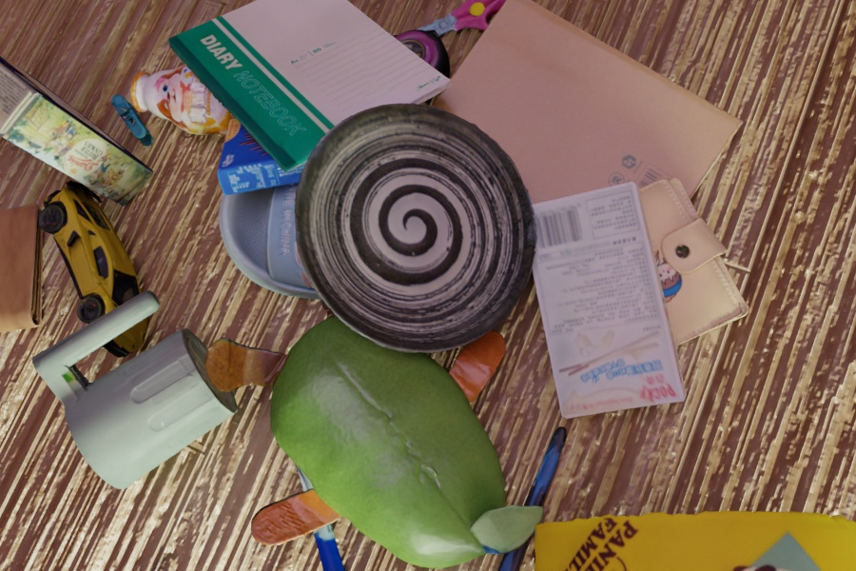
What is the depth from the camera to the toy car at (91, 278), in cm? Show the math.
Edges: (61, 188), (133, 354)
Physical size across the line of sight ≈ 14.9 cm
Size in pixels = √((133 − 61)² + (354 − 188)²) = 181 px
Focal length ≈ 870 px
Distance = focal length × physical size / size in pixels = 870 × 14.9 / 181 = 71.6 cm
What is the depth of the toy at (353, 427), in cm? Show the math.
Edges: (206, 359), (502, 359)
Physical size across the line of sight ≈ 21.0 cm
Size in pixels = 502 − 206 = 296 px
Distance = focal length × physical size / size in pixels = 870 × 21.0 / 296 = 61.7 cm
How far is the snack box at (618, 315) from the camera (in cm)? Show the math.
Edges: (579, 193), (624, 409)
Physical size across the line of sight ≈ 15.8 cm
Size in pixels = √((624 − 579)² + (409 − 193)²) = 221 px
Distance = focal length × physical size / size in pixels = 870 × 15.8 / 221 = 62.2 cm
